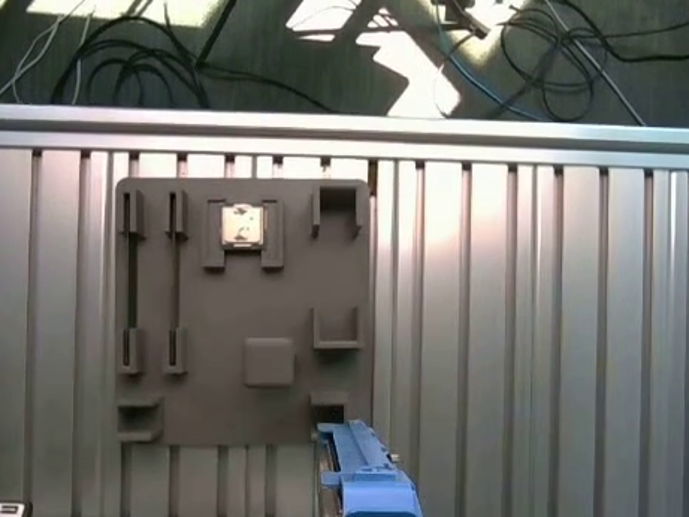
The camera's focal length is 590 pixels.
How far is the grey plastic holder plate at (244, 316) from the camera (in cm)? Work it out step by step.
Physical span ~ 21.4 cm
Edge pixels: (244, 180), (244, 444)
Span in the image = 444 - 180 = 264 px
Depth = focal length * physical span / span in the image = 590 * 21.4 / 264 = 47.8 cm
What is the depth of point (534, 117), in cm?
133.4
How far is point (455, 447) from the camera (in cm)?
49.3
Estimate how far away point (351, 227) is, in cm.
48.3
